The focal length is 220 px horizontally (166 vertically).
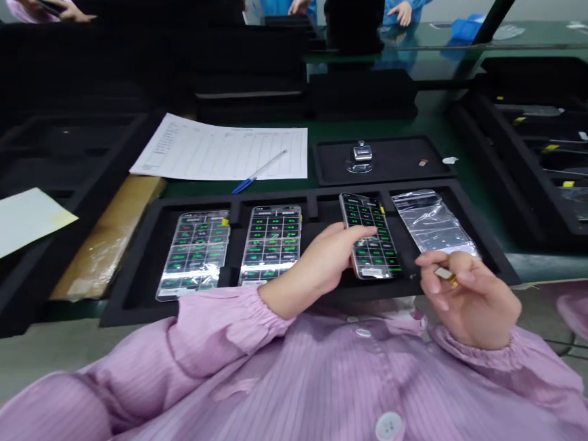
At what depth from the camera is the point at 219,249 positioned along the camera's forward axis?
327 millimetres

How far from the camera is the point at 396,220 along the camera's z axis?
31.1 cm

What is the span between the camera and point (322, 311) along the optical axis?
378 mm

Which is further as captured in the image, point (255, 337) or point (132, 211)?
point (132, 211)

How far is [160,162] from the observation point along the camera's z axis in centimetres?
43.2

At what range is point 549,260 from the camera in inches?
9.96

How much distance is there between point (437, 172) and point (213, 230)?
39.1cm

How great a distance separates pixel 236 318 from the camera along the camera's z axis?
188mm

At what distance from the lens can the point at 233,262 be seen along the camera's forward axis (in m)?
0.31

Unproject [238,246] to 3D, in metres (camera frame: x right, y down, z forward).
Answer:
(-0.075, 0.049, 0.324)

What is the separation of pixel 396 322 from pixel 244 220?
363 millimetres

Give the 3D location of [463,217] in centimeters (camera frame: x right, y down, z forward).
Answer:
(25.4, -0.7, 28.2)

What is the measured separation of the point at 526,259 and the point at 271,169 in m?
0.46

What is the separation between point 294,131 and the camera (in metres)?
0.49

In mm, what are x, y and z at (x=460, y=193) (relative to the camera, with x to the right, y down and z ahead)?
(263, -57, 297)

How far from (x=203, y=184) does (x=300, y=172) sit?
180mm

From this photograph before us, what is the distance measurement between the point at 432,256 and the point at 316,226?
17.2cm

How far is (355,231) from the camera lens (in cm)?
22.0

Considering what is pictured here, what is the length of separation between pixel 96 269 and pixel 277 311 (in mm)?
283
